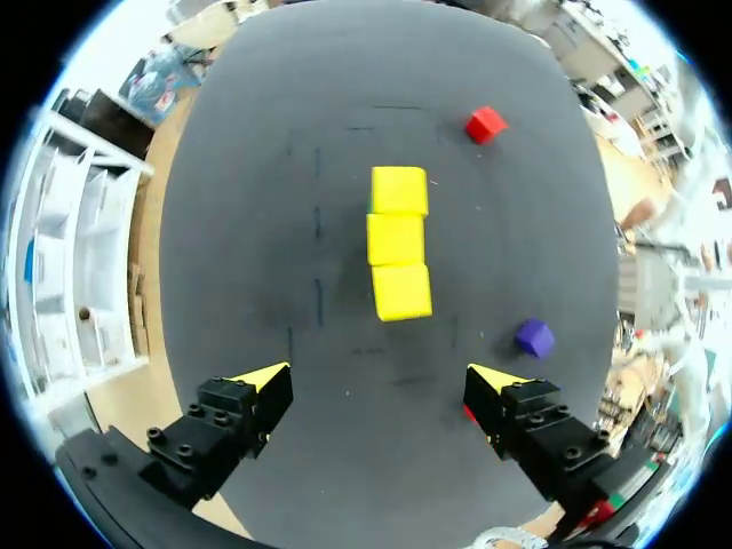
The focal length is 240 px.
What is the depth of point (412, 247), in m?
0.140
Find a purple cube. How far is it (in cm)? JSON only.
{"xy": [534, 337], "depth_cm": 20.8}
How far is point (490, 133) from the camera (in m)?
0.203
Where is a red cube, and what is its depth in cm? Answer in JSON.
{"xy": [486, 122], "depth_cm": 20.0}
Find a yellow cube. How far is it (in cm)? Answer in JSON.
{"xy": [403, 296], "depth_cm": 13.9}
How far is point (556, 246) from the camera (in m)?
0.238
